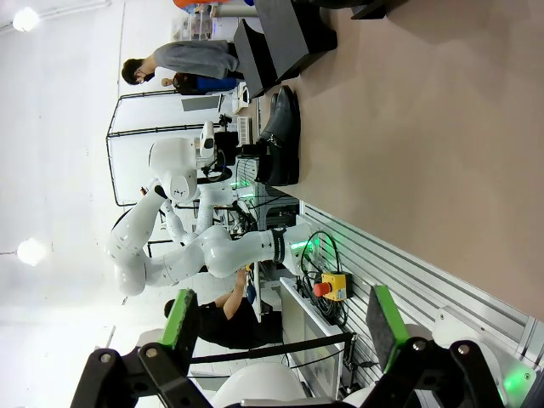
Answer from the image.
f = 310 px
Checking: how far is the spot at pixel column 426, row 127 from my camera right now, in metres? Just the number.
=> 0.342
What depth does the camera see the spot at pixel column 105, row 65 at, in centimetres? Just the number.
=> 452.1
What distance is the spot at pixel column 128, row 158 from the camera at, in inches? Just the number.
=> 154.5
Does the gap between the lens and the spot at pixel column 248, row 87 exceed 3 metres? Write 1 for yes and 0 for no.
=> 0
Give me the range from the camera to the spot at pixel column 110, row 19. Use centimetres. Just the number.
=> 444.4
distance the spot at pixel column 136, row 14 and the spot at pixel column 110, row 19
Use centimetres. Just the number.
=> 52.7
